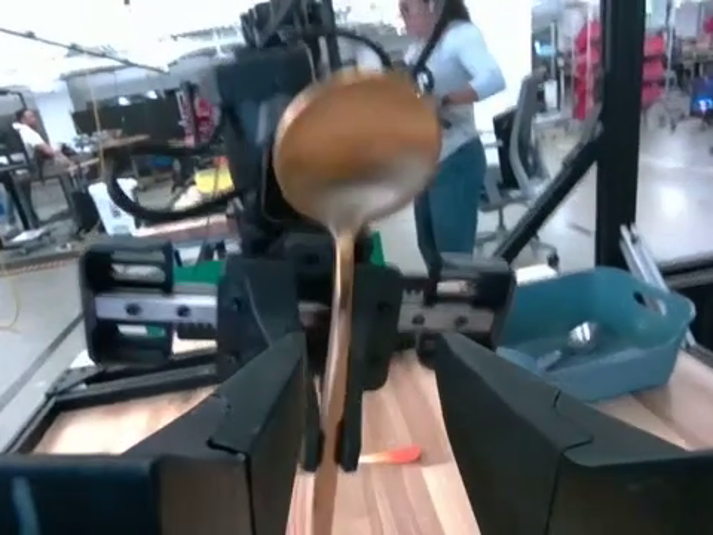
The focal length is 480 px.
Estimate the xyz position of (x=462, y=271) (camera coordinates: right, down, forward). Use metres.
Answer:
(0.049, 0.002, 0.225)

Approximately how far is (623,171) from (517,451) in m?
0.614

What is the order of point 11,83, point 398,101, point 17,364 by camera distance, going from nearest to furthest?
1. point 398,101
2. point 17,364
3. point 11,83

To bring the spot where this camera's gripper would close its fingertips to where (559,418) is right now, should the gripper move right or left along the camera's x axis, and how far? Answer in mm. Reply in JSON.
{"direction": "right", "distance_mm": 24}

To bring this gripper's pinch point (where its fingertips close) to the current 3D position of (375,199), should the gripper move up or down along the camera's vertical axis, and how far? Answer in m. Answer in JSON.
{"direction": "up", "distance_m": 0.039}

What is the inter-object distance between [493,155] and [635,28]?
2463 millimetres

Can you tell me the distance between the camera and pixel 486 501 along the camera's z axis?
8.1 centimetres

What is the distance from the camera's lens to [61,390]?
1.953 ft

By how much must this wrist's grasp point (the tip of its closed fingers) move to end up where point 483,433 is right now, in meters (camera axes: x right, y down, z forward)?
(0.017, 0.008, -0.028)

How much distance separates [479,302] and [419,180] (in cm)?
10.7

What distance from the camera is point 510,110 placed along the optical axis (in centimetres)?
278.4

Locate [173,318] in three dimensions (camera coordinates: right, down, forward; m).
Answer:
(-0.079, 0.022, 0.202)

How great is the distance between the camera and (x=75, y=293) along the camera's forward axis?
353.9cm

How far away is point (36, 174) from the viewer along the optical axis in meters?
4.679

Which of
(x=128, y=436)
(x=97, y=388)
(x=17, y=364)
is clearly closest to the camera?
(x=128, y=436)

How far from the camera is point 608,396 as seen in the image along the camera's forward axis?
1.553 feet

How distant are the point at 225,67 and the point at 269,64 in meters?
0.022

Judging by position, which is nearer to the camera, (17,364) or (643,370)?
(643,370)

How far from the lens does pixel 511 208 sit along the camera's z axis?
10.207 feet

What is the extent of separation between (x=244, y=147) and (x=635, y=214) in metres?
0.542

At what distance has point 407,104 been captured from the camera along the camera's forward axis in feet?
0.416

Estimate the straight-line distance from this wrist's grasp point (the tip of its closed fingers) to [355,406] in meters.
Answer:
0.049

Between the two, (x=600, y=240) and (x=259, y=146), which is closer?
(x=259, y=146)

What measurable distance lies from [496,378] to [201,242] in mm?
1651

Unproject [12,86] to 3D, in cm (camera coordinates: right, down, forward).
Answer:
(-325.9, -171.2, 436.2)

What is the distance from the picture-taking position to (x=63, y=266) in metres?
4.458

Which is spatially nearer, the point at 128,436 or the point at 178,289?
the point at 178,289
